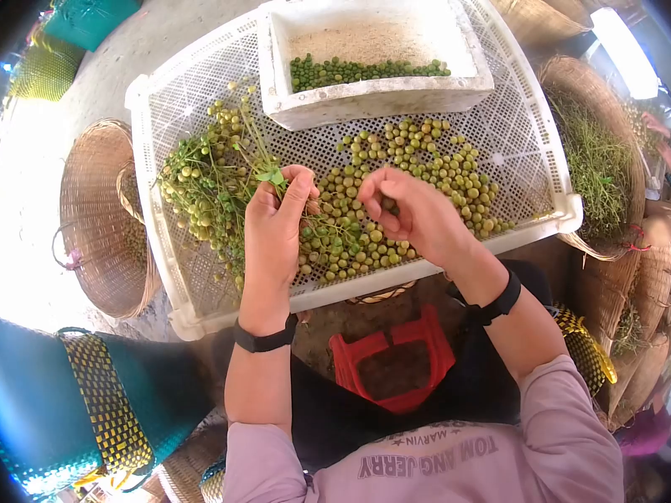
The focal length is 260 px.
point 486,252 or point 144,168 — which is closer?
point 486,252

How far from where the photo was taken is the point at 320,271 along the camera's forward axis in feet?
1.38

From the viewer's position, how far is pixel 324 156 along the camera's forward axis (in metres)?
0.41

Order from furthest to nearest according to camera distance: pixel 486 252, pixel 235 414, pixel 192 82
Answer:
pixel 192 82, pixel 235 414, pixel 486 252

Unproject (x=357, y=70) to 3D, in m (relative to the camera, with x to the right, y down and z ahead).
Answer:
(0.033, -0.307, 0.355)

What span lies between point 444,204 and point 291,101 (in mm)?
229

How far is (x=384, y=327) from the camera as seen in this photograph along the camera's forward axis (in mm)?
885

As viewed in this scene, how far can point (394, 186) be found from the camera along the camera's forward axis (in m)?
0.24

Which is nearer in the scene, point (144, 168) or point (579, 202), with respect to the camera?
point (579, 202)

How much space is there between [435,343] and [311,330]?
451 mm

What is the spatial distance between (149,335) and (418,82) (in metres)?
1.53

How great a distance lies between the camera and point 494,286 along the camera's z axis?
236mm

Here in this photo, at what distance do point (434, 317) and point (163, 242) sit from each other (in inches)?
33.03

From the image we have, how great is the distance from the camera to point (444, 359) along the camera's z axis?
24.33 inches

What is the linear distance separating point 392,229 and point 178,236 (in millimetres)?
417

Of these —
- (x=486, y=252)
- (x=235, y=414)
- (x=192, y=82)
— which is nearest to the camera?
(x=486, y=252)

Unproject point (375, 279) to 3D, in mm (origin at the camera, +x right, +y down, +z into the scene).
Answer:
(59, 42, 380)

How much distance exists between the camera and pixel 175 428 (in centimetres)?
69.9

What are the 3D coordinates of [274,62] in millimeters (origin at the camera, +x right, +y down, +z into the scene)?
(-89, -268, 286)

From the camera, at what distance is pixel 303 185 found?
0.24 metres

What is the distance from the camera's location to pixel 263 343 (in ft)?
0.84

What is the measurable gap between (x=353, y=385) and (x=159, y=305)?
102.2 centimetres
